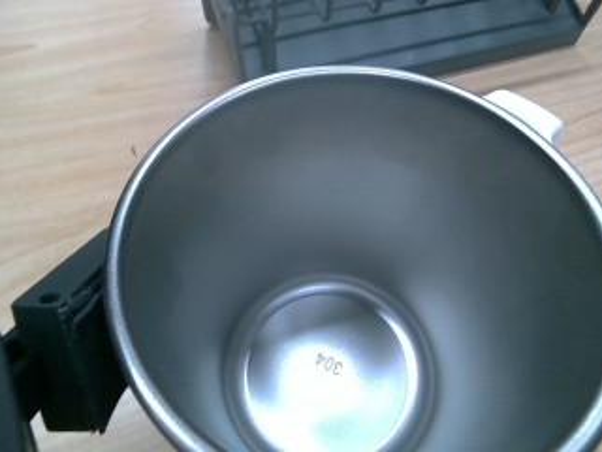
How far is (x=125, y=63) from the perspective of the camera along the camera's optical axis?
249mm

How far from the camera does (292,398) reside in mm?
100

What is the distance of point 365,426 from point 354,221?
0.050m

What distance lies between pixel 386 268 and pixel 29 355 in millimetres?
81

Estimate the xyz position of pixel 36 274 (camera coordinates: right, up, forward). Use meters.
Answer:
(-0.115, -0.021, 0.178)

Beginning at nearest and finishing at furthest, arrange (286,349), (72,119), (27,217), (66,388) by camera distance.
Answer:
(66,388) → (286,349) → (27,217) → (72,119)

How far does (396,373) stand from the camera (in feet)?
0.339

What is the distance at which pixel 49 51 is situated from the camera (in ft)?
0.830

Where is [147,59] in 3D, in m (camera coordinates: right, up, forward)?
(-0.094, 0.103, 0.252)

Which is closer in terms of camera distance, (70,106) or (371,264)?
(371,264)

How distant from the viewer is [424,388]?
9.9 centimetres

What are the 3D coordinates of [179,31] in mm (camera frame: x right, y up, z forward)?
(-79, 127, 267)

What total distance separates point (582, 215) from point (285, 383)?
0.075 meters

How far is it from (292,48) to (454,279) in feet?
0.578

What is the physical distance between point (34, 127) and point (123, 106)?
0.047m

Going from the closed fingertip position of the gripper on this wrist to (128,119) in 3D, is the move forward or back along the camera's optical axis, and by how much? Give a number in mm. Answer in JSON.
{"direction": "forward", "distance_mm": 114}

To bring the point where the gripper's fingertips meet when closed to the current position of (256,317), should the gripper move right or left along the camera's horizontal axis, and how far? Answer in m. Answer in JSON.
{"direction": "left", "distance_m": 0.023}

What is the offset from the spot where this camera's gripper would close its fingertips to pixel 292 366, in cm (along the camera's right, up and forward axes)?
(-1.4, -3.4, -0.7)

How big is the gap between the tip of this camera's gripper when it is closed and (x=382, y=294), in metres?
0.021

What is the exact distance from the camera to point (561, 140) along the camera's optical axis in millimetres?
226

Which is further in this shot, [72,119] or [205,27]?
[205,27]

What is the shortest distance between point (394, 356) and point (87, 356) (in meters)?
0.072

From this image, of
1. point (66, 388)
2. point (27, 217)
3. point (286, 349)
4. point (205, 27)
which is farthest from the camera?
point (205, 27)

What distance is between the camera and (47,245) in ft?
0.607

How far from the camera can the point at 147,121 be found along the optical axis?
0.739ft

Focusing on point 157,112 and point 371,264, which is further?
point 157,112

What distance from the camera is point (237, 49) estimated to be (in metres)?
0.220
